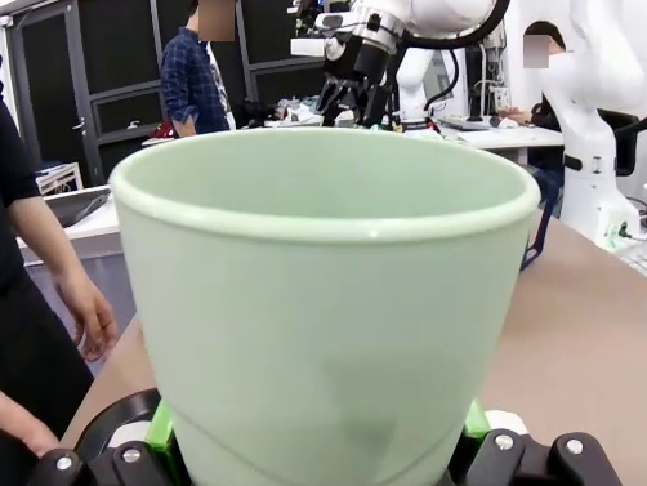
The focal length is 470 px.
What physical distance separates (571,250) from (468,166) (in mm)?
516

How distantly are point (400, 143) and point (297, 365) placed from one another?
7.6 centimetres

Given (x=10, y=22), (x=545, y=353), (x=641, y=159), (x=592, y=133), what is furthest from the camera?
(x=10, y=22)

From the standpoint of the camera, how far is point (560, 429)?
266 mm

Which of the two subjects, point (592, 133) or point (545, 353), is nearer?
point (545, 353)

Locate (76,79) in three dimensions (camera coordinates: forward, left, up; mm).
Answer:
(4038, 2469, 1649)

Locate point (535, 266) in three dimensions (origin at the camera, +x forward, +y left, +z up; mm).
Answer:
(509, -248, -27)

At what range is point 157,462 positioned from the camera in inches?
3.70

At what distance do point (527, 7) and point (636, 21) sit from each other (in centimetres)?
128.7

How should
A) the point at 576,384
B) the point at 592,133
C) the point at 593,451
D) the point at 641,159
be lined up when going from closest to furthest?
the point at 593,451 → the point at 576,384 → the point at 592,133 → the point at 641,159

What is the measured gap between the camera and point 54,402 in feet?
1.290

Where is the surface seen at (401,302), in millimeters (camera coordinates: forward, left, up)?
(62, -10, -8)

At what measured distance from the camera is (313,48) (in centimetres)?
61.9

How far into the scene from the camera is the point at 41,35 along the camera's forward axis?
12.516 ft

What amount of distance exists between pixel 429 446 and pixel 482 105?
4.641m

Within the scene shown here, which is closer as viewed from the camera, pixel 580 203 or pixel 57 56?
pixel 580 203

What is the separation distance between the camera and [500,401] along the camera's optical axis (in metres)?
0.304

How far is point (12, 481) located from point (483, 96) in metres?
4.616

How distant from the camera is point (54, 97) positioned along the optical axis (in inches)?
159.78

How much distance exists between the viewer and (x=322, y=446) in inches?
2.88

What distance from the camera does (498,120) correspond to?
7.469 ft

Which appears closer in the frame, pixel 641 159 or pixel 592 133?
pixel 592 133

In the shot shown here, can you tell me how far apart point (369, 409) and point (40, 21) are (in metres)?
5.213
